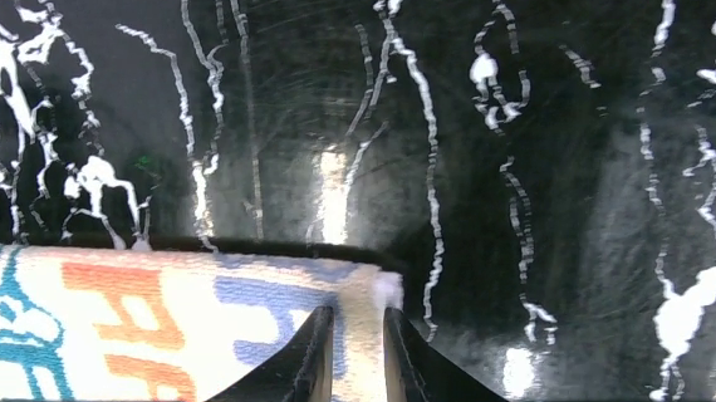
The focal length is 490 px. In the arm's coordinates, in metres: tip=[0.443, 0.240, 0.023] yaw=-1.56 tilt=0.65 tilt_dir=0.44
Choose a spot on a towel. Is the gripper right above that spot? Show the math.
Towel: pixel (60, 324)
Spot straight below the gripper: (363, 311)
Error right in the picture ≈ -0.121 m
Error up in the picture ≈ -0.017 m
Picture right, in the arm's axes = (cos(yaw), sin(yaw)) = (cos(-1.56), sin(-1.56)) = (0.011, -1.000)
Picture up, in the arm's axes = (-sin(yaw), cos(yaw)) = (1.000, 0.011)
Move = error right × picture right + error up × picture up = -0.121 × (0.011, -1.000) + (-0.017) × (1.000, 0.011) = (-0.018, 0.121) m
Target = tip + move = (0.443, 0.240) + (-0.018, 0.121) = (0.425, 0.361) m
Length of the move = √((-0.018)² + 0.121²) = 0.122 m
Lined up (within 0.02 m)? 0.122 ≥ 0.02, so no
